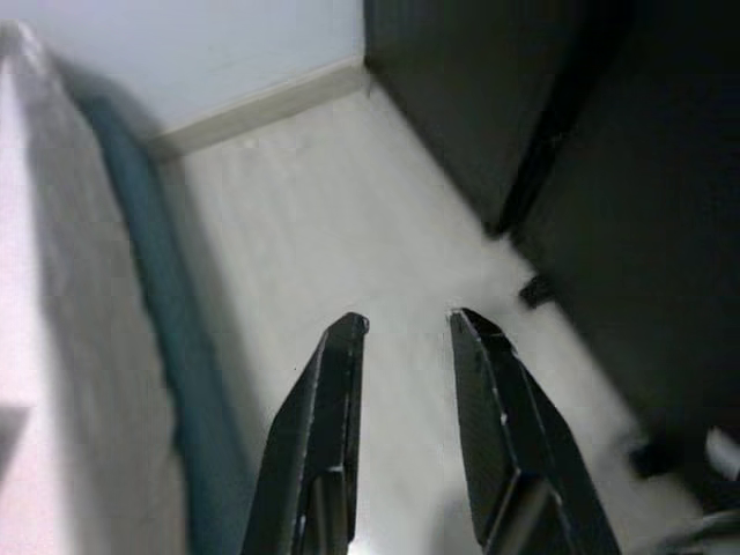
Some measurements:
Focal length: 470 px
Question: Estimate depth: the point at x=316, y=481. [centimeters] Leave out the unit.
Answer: 6.4

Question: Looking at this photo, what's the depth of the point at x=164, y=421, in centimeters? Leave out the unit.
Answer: 50.6

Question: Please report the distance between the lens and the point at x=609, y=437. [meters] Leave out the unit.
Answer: 0.676

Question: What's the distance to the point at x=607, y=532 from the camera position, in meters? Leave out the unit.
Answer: 0.060

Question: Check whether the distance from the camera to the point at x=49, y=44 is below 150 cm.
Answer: yes

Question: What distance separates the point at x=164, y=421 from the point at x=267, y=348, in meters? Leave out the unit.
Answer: 0.273

